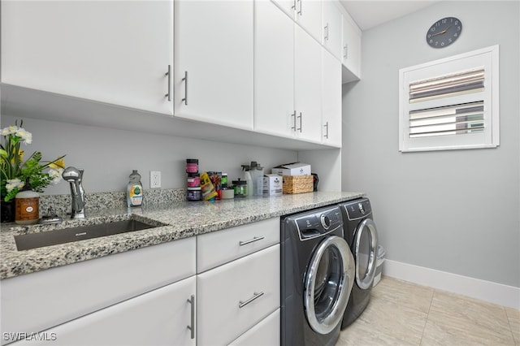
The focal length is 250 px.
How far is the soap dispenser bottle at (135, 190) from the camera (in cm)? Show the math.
Endpoints: (134, 169), (134, 206)
True size ≈ 19.9 cm
Size in the image = 206 - 169 = 37 px
Distance from the camera = focal length · true size / size in the image = 250 · 19.9 / 37 = 134.5 cm
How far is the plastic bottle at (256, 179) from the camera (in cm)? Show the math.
Endpoints: (255, 161), (258, 196)
True size ≈ 29.2 cm
Size in the image = √((258 - 255)² + (196 - 161)²) = 35 px
Distance from the camera = focal length · true size / size in the image = 250 · 29.2 / 35 = 208.6 cm
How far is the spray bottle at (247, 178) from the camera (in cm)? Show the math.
Endpoints: (245, 164), (250, 197)
True size ≈ 26.8 cm
Size in the image = √((250 - 245)² + (197 - 164)²) = 33 px
Distance from the camera = focal length · true size / size in the image = 250 · 26.8 / 33 = 203.0 cm
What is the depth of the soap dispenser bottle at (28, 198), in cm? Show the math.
Endpoints: (27, 178), (26, 224)
True size ≈ 17.0 cm
Size in the image = √((27 - 26)² + (224 - 178)²) = 46 px
Distance from the camera = focal length · true size / size in the image = 250 · 17.0 / 46 = 92.4 cm
